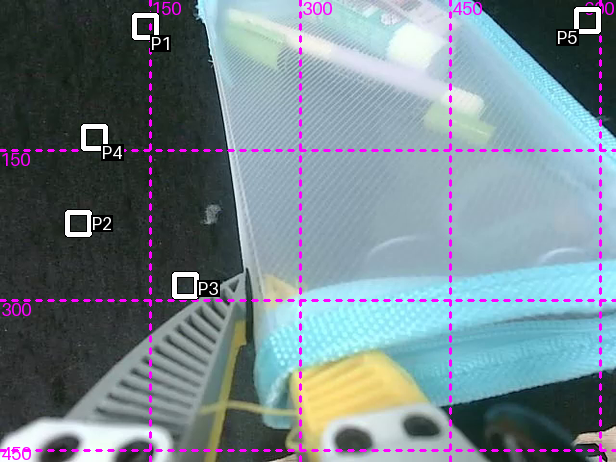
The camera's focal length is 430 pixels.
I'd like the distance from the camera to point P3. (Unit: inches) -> about 10.8 inches
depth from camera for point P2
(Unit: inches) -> about 10.9 inches
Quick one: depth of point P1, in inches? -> about 10.8 inches
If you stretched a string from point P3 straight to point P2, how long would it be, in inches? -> about 3.1 inches
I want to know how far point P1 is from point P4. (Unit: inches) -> about 3.0 inches
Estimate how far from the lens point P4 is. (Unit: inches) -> about 10.9 inches
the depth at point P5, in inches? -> about 10.1 inches
